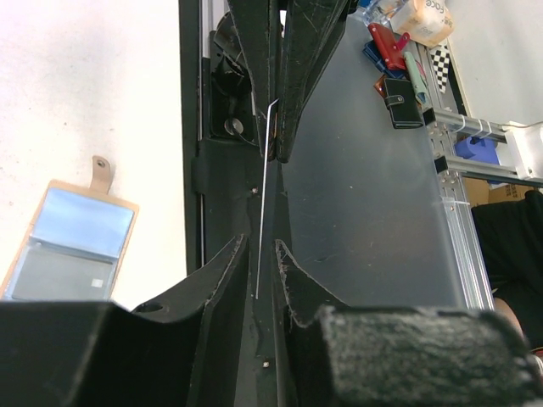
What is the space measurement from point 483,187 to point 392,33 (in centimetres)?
130.2

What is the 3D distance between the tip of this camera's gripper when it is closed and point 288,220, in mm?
369

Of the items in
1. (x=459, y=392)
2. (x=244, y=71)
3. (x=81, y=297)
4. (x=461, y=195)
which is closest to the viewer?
(x=459, y=392)

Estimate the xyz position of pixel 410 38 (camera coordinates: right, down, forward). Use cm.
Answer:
(33.6, -40.3, 78.9)

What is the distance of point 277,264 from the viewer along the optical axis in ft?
0.359

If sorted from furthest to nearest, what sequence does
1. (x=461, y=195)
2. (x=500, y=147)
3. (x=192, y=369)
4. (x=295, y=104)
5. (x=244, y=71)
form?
(x=500, y=147) > (x=461, y=195) > (x=244, y=71) > (x=295, y=104) > (x=192, y=369)

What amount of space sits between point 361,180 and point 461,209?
0.882 ft

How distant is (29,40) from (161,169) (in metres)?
0.234

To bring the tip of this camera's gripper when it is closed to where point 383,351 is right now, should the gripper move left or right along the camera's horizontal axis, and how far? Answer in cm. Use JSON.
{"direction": "right", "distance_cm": 1.6}

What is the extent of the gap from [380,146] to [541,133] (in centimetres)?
44.3

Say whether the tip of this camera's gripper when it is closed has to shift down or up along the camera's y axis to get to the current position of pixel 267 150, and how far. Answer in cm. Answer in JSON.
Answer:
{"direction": "up", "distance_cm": 4.4}

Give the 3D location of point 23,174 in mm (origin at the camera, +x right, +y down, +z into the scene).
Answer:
(-285, -38, 381)

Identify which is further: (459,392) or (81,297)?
(81,297)

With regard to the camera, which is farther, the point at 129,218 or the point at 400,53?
the point at 400,53

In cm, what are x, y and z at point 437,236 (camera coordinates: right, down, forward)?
(33.1, 5.7, 65.4)

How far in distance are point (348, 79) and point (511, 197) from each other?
1.627m

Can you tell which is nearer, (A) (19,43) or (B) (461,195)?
(A) (19,43)

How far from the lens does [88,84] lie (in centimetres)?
44.4

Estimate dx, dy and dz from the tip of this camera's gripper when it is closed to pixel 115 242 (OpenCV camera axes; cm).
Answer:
(-17.9, 2.5, 24.8)

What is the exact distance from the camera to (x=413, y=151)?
2.286 ft

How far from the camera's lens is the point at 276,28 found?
12.6 centimetres

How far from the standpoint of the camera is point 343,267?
535 mm

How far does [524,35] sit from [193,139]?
2.331 metres

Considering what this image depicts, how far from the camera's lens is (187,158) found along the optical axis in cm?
48.1

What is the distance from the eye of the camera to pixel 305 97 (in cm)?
15.4

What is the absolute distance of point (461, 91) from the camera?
2.251m

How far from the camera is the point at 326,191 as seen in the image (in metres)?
0.566
